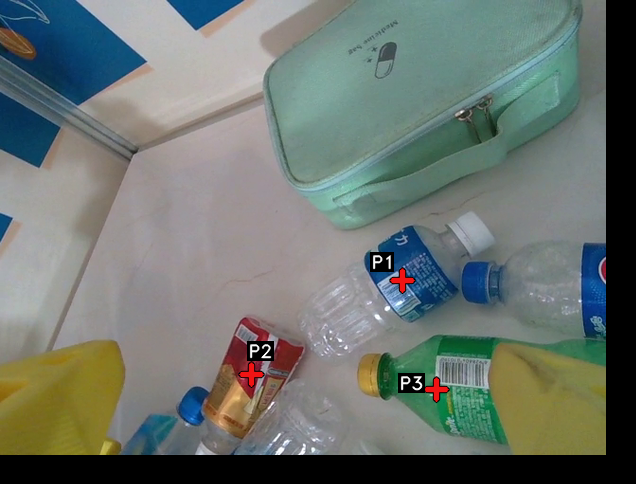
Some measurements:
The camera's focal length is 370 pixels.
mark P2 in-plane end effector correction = Left 45 mm, down 179 mm.
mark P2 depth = 313 mm.
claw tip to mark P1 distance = 185 mm.
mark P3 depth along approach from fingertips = 87 mm.
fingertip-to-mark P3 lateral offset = Right 79 mm.
